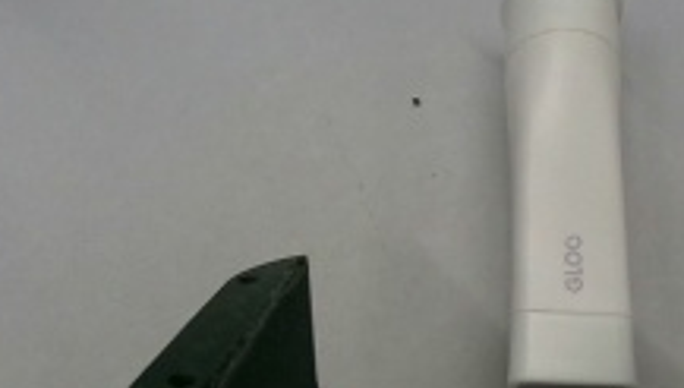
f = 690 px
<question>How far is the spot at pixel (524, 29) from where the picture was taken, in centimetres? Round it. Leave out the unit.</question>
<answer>14</answer>
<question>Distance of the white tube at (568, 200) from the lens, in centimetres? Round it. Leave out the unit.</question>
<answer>11</answer>
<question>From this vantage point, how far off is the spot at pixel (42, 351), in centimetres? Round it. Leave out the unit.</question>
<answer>14</answer>
